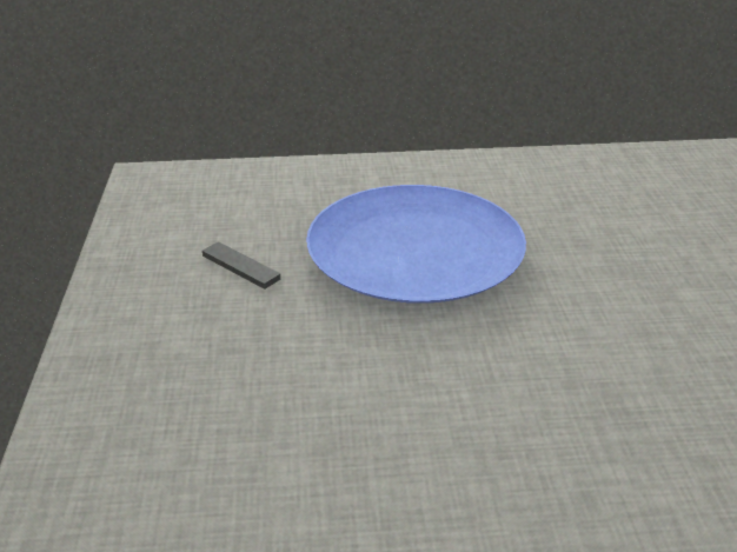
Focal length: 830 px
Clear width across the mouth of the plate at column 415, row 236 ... 17 centimetres
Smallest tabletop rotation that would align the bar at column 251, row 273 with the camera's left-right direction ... 40 deg
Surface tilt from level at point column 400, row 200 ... 27 deg
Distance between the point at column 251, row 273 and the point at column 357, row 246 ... 9 centimetres
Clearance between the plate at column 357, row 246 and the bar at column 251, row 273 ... 3 centimetres
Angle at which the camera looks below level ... 35 deg
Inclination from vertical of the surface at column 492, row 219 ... 59 deg
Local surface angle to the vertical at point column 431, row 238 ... 90 deg
